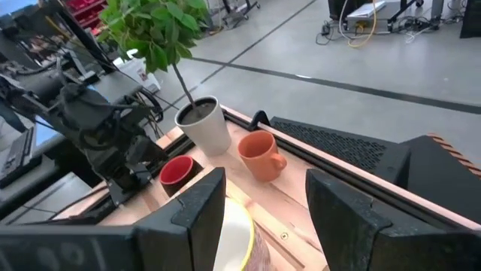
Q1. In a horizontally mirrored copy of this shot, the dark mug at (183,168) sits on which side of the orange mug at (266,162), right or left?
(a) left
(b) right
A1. (b)

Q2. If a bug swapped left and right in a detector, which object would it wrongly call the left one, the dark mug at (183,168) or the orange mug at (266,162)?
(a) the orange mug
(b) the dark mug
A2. (a)

